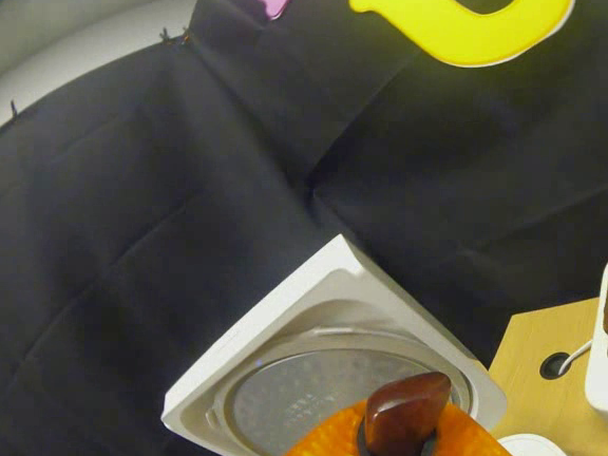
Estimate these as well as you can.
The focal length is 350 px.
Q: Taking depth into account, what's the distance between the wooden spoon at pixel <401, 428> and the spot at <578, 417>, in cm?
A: approx. 44.4 cm
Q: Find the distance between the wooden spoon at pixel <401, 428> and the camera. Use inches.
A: approx. 3.3 in
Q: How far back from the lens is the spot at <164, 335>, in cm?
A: approx. 80.1 cm
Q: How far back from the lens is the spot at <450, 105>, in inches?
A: approx. 19.1 in
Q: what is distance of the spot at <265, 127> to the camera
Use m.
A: approx. 0.821 m
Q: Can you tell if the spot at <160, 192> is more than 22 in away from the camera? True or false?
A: true
